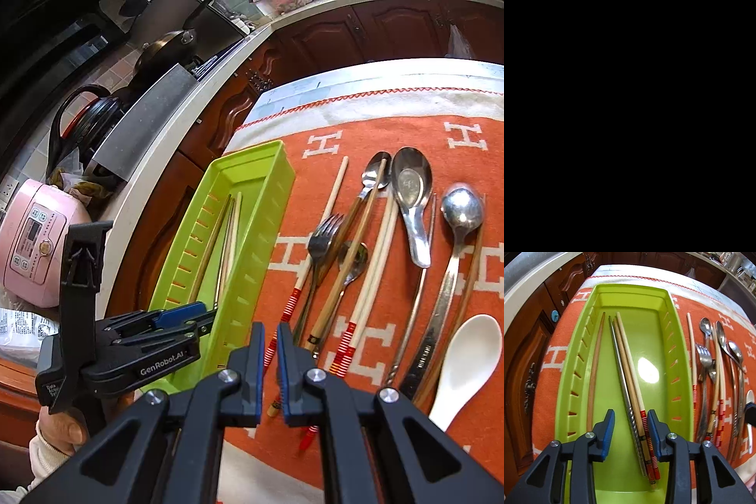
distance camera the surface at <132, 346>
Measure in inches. 5.5 inches
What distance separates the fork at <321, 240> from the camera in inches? 7.3 inches
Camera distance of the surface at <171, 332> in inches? 6.3 inches
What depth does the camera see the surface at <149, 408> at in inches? 2.3 inches
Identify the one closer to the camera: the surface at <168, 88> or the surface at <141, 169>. the surface at <141, 169>
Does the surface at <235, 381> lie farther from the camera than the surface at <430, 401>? no
